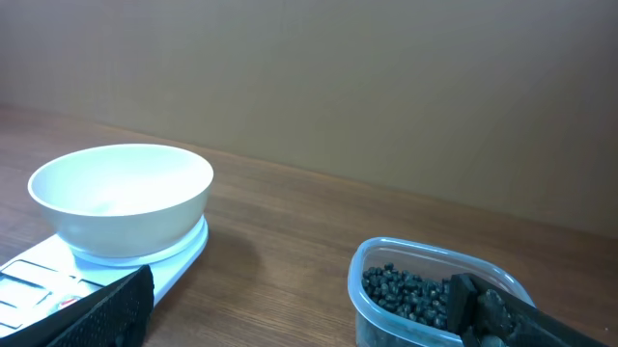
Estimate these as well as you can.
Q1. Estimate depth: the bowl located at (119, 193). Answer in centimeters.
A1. About 38.6 cm.

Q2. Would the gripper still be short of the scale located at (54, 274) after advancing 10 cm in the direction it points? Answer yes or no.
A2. Yes.

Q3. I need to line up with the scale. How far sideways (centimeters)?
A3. Left 24.0 cm.

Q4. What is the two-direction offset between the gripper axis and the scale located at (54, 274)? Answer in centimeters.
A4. Left 24.0 cm / down 13.9 cm.

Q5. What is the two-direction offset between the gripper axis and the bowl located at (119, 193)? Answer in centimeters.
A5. Left 23.3 cm / down 11.2 cm.

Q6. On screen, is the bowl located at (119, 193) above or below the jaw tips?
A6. Above.

